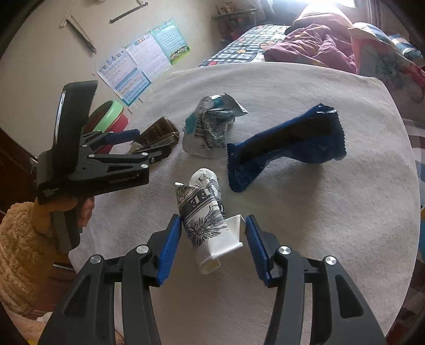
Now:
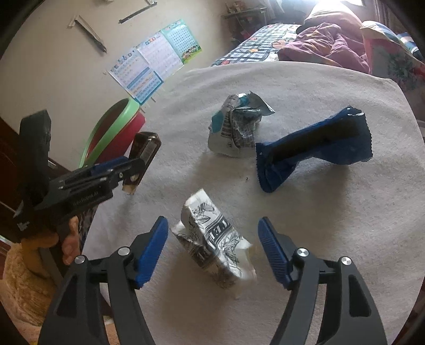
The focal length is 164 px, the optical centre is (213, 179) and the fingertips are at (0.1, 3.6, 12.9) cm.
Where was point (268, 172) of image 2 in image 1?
[237, 171]
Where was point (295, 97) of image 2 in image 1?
[272, 97]
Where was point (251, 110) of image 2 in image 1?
[224, 111]
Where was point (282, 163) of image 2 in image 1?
[250, 163]
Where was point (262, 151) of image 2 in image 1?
[233, 151]
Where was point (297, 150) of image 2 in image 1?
[266, 149]
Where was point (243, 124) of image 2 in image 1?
[216, 125]
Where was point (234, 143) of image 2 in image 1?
[206, 144]
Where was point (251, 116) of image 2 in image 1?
[224, 118]
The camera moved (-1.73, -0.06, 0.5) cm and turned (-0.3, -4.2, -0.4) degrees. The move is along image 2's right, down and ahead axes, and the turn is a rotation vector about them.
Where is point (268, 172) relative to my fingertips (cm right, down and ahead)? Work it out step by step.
In image 1: (237, 171)
Lens distortion: too large to triangulate
Depth ~ 15.0 cm
Right of the camera ~ 5.3 cm
Down from the camera ~ -0.7 cm
From the fingertips = (right, down, depth) - fingertips = (5.3, -0.7, 15.0) - (0.1, 3.6, 12.9) = (5.2, -4.3, 2.1) cm
Would closing now pinch that exact spot? no
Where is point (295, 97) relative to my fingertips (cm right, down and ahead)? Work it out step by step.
In image 1: (272, 97)
Lens distortion: too large to triangulate
Depth ~ 19.3 cm
Right of the camera ~ 12.0 cm
Down from the camera ~ -11.9 cm
From the fingertips = (right, down, depth) - fingertips = (12.0, -11.9, 19.3) - (0.1, 3.6, 12.9) = (11.9, -15.5, 6.4) cm
Would closing now pinch that exact spot? no
